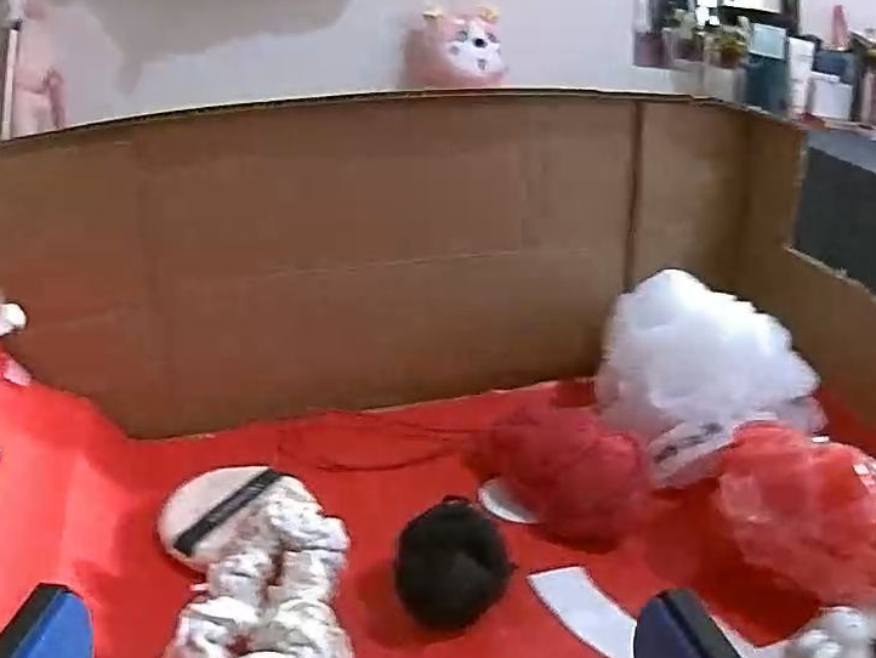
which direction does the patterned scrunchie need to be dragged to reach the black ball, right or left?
Right.
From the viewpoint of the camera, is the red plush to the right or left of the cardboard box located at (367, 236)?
Right.
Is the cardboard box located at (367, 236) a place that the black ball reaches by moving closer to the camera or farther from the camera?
Farther.
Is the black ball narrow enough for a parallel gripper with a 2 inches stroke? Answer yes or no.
Yes.
